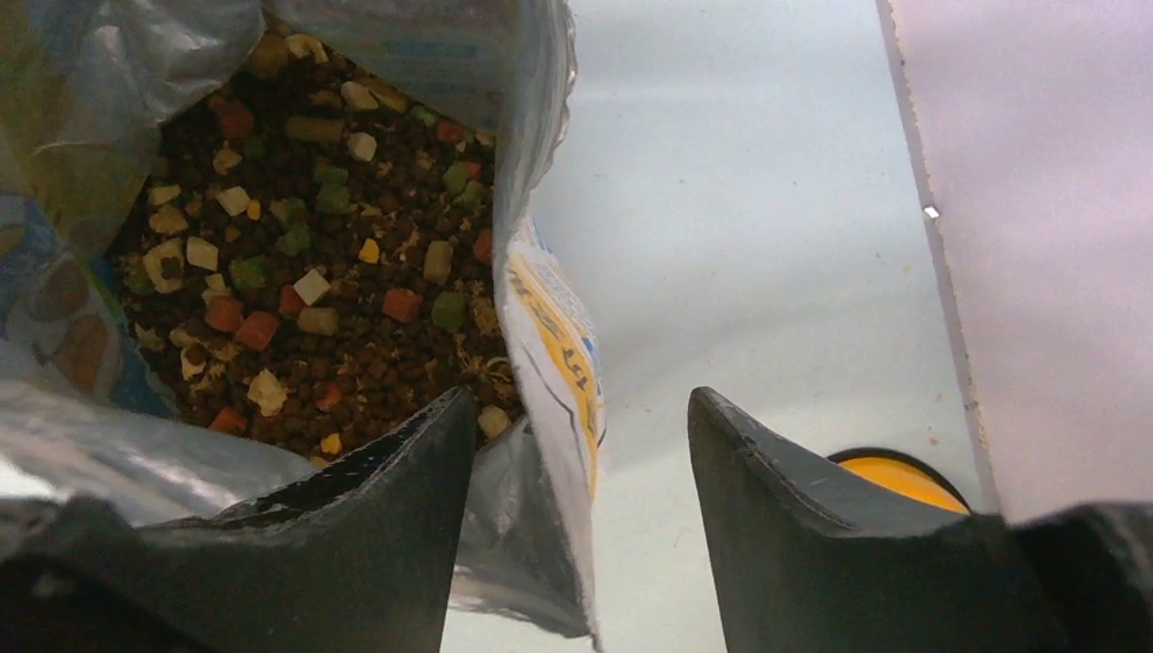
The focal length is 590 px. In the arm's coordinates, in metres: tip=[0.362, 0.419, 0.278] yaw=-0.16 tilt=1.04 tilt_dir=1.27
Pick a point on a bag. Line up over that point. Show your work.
Bag: pixel (109, 64)
Spot straight below the gripper: (520, 402)
Offset right in the image ≈ -0.135 m
Offset up in the image ≈ 0.102 m
Image right, in the arm's axes = (cos(yaw), sin(yaw)) = (cos(-0.16), sin(-0.16)) = (0.987, -0.159)
Image up, in the arm's axes = (-sin(yaw), cos(yaw)) = (0.159, 0.987)
Move = offset right × image right + offset up × image up = -0.135 × (0.987, -0.159) + 0.102 × (0.159, 0.987) = (-0.117, 0.122) m
Target = tip + move = (0.362, 0.419) + (-0.117, 0.122) = (0.245, 0.541) m
Length of the move = √((-0.117)² + 0.122²) = 0.169 m
Already lined up (within 0.02 m)? 0.169 ≥ 0.02, so no
